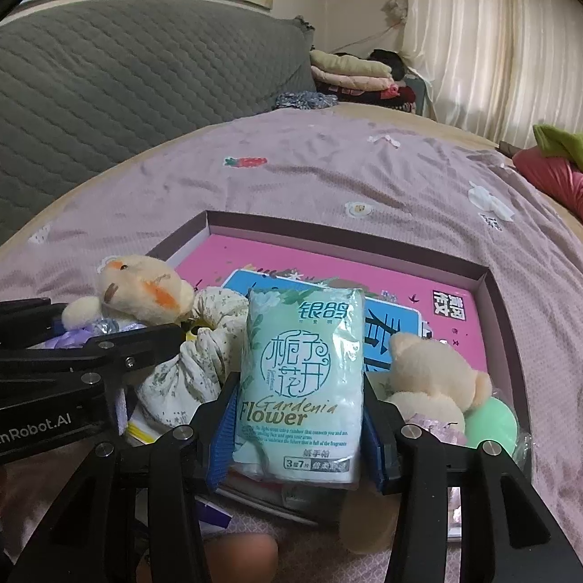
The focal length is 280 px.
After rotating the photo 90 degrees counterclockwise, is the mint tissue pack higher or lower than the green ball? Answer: lower
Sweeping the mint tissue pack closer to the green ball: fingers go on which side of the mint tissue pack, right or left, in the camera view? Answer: left
